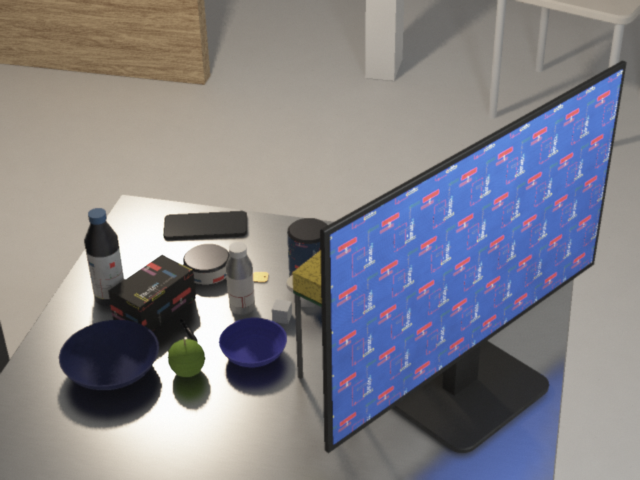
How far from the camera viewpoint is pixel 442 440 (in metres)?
1.677

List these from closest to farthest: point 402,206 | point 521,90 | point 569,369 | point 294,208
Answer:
point 402,206
point 569,369
point 294,208
point 521,90

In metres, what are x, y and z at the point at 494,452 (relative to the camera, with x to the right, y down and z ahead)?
(0.258, 0.314, 1.667)

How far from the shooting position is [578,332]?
9.442ft

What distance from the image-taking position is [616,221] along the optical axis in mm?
3265

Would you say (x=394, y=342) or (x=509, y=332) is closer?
(x=394, y=342)

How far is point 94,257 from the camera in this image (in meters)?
1.895

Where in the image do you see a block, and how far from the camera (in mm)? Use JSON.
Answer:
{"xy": [282, 311], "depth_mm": 1894}

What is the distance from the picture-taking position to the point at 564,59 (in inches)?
160.43

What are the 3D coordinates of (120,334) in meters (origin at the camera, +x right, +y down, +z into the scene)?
(-0.330, 0.156, 1.866)

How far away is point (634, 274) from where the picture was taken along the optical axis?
120.68 inches

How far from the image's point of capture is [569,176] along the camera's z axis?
168.0 centimetres

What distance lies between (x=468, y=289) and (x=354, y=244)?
0.995ft

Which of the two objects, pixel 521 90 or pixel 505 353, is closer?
pixel 505 353

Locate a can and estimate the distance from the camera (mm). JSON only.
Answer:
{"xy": [207, 263], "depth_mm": 1990}

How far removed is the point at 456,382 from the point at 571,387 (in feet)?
3.502

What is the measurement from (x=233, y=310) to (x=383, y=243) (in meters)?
0.574

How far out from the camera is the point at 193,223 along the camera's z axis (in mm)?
2135

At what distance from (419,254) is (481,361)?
1.284ft
